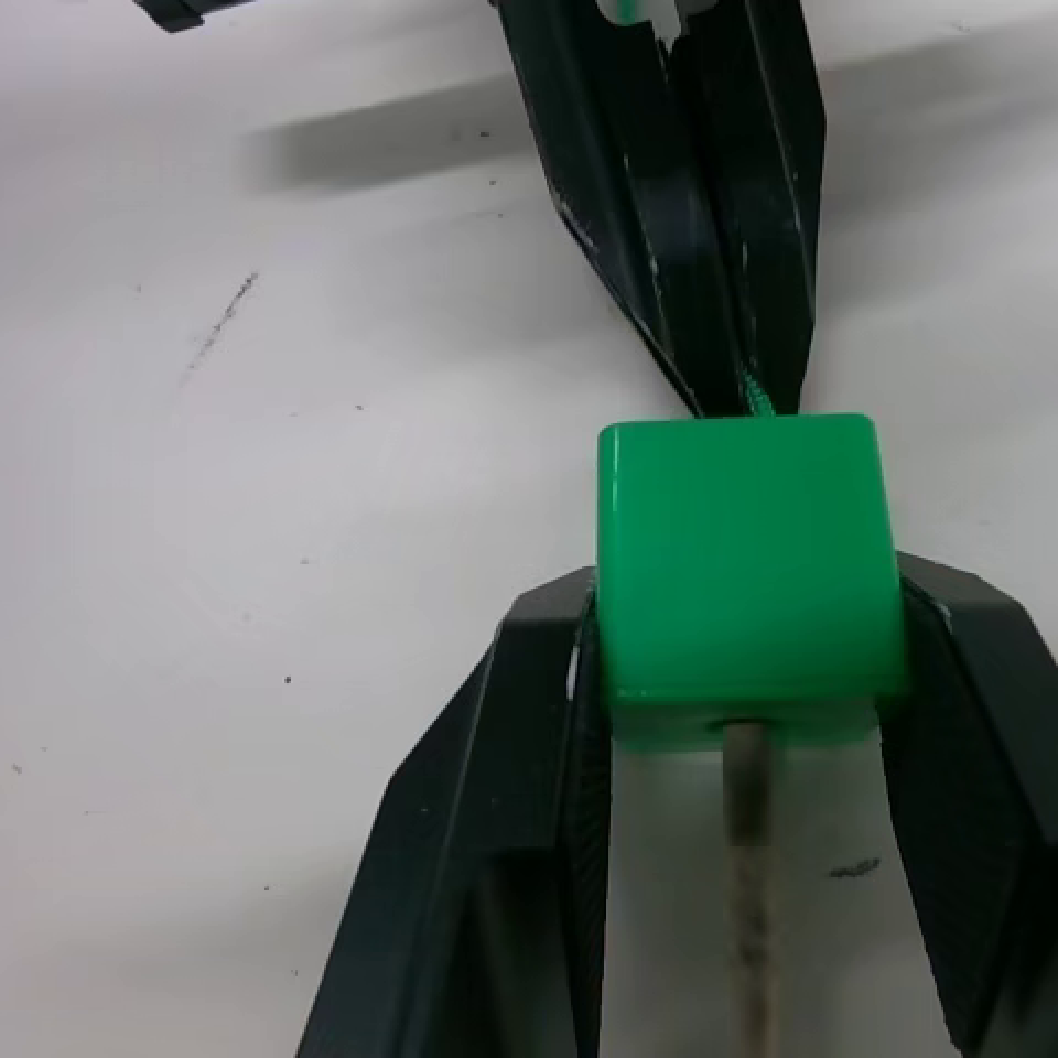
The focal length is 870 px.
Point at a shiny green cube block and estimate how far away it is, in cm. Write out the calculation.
Position in the image: (746, 563)
Edges: (597, 585), (897, 575)
Size in the image = sqrt((897 - 597)**2 + (585 - 575)**2) = 300 px
Physical size ~ 2.7 cm
Depth = focal length * physical size / size in the image = 870 * 2.7 / 300 = 7.8 cm
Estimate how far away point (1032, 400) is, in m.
0.114
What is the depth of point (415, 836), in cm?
6.1
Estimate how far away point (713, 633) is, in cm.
7.7
